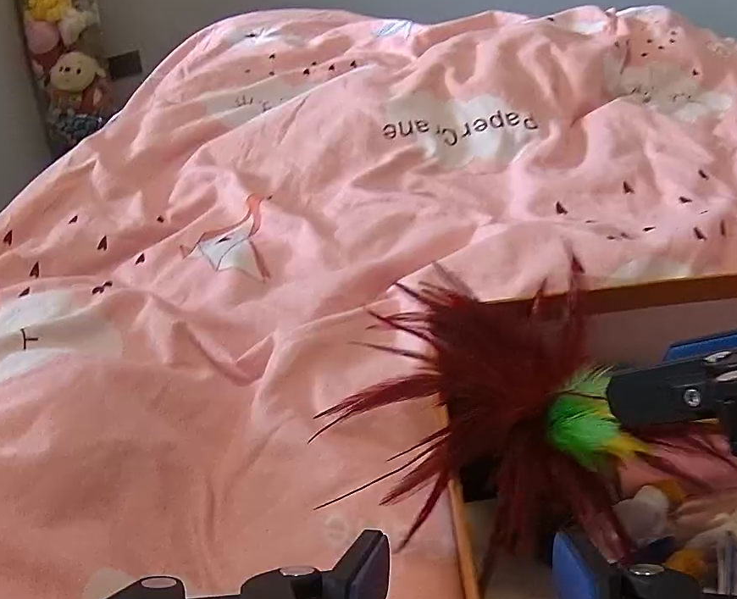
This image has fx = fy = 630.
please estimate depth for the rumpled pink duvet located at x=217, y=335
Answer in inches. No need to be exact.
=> 17
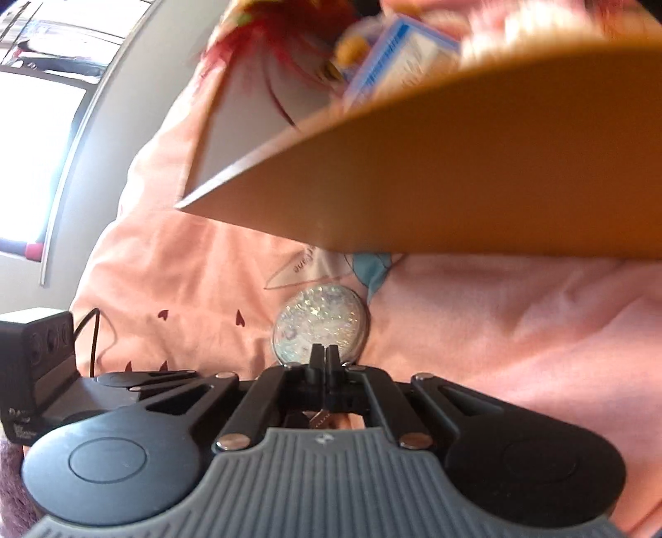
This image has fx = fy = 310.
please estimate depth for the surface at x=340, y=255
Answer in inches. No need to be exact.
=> 8
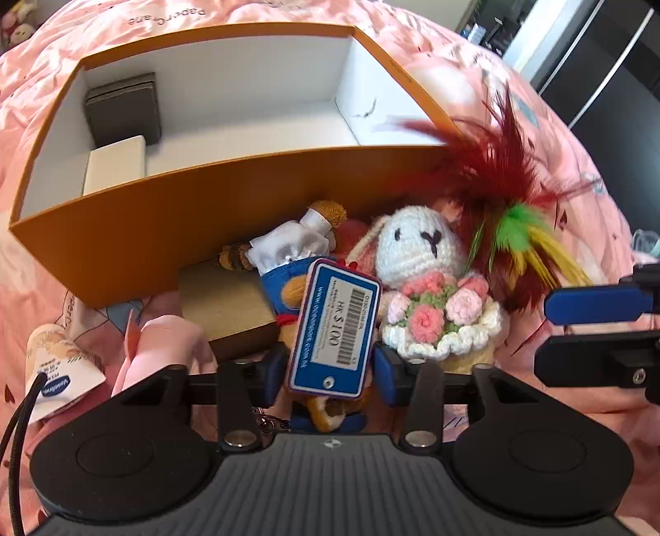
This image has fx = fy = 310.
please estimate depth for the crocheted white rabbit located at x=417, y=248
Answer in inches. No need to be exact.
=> 6
